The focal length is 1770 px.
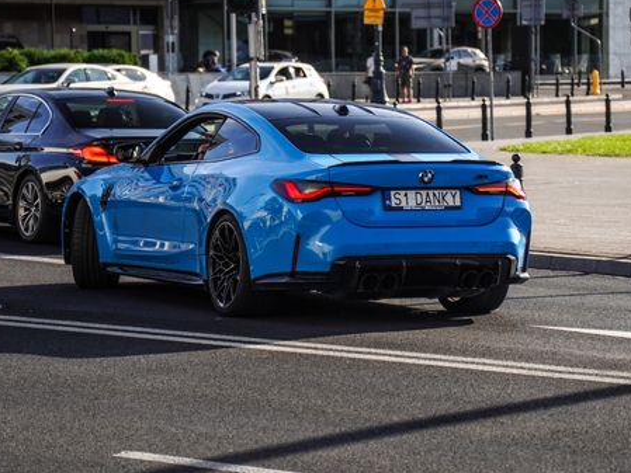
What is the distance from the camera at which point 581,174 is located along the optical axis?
2483 centimetres

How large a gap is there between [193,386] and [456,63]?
58328 mm

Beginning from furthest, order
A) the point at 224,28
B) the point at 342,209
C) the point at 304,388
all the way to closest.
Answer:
the point at 224,28 → the point at 342,209 → the point at 304,388

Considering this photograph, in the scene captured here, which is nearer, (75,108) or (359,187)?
(359,187)

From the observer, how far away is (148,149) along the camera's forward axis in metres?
12.4

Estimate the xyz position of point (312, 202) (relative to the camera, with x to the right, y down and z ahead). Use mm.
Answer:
(-17, -200, 10477)

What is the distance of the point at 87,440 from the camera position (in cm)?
719

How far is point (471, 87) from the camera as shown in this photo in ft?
191

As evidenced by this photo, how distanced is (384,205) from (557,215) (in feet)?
27.2

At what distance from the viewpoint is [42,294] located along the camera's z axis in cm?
1268

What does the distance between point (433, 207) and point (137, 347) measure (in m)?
2.01

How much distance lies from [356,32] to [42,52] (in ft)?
71.1

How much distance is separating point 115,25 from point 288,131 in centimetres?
5397

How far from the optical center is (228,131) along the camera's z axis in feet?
38.3

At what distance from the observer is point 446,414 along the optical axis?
25.3 ft

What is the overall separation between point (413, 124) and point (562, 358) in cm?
264

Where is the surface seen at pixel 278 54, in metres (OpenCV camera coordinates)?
(-1.33, -6.66, 64.40)

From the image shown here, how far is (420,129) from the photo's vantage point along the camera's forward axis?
11.5m

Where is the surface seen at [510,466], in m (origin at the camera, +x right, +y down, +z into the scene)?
(0.73, 0.86, 6.59)

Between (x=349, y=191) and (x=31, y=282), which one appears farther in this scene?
(x=31, y=282)

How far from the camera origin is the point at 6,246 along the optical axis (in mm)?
16627

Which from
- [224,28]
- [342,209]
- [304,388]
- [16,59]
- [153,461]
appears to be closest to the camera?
[153,461]

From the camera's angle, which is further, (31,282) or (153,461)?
(31,282)
